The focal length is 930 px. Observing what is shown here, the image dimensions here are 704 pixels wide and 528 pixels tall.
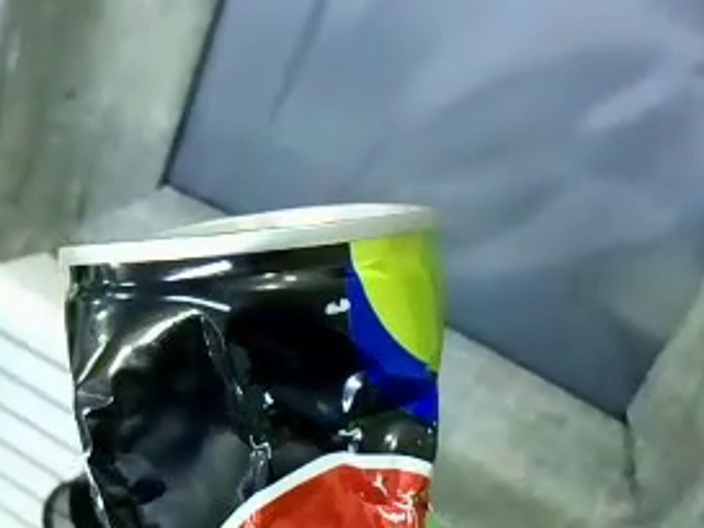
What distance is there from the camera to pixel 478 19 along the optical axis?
336mm

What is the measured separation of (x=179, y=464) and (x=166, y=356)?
1.3cm

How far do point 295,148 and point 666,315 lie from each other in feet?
0.514

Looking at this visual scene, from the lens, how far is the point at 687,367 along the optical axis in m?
0.323

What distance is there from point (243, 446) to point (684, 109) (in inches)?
10.22

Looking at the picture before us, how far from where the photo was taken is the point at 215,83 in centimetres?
37.4

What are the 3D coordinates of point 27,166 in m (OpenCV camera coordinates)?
(-0.126, -0.040, 0.351)

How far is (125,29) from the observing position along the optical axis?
35.8 centimetres

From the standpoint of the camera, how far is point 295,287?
10.7cm

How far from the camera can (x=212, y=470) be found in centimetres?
10.6

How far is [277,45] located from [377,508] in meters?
0.283

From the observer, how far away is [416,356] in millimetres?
108

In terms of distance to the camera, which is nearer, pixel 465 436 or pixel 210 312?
pixel 210 312

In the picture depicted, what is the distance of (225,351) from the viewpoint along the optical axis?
0.106m

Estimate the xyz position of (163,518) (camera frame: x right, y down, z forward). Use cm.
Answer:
(-2.2, 3.0, 10.7)

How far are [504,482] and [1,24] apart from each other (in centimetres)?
23.8

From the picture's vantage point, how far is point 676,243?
32.9 centimetres

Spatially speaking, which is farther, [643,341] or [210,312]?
[643,341]

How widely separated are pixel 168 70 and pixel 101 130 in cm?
3.7

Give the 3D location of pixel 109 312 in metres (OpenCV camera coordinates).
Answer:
(-0.028, 0.005, 0.107)
